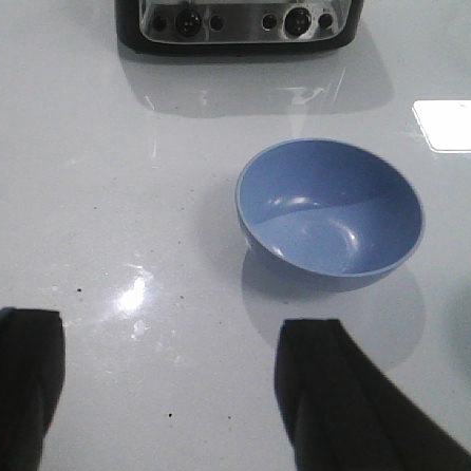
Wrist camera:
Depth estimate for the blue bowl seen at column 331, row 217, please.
0.43 m.

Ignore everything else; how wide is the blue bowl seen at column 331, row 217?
0.13 m.

